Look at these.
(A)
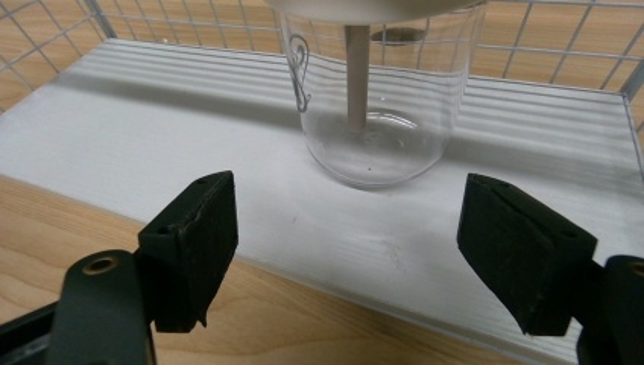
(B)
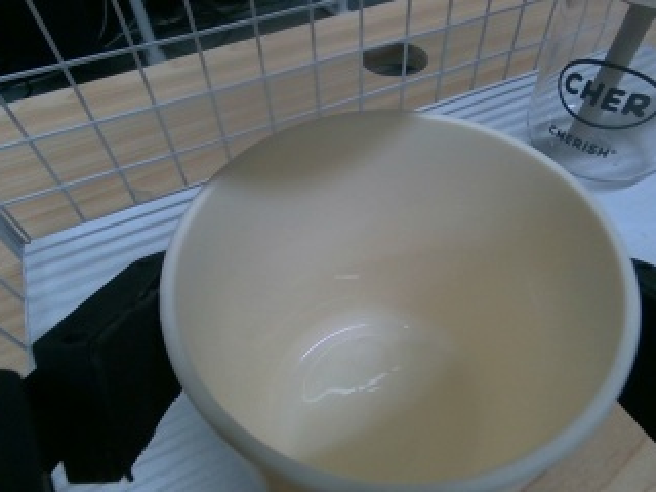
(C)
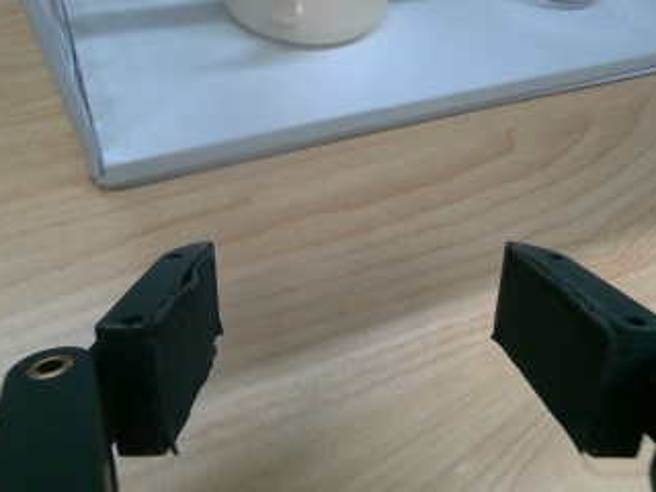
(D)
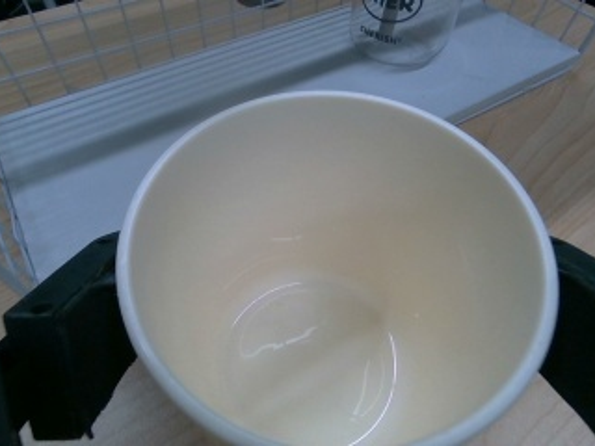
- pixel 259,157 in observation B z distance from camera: 89 millimeters
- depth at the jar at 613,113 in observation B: 178 millimeters
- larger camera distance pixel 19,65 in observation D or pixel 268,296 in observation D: pixel 19,65 in observation D
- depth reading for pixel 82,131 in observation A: 219 millimeters
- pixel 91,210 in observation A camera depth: 195 millimeters
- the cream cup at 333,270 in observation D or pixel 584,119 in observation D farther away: pixel 584,119 in observation D
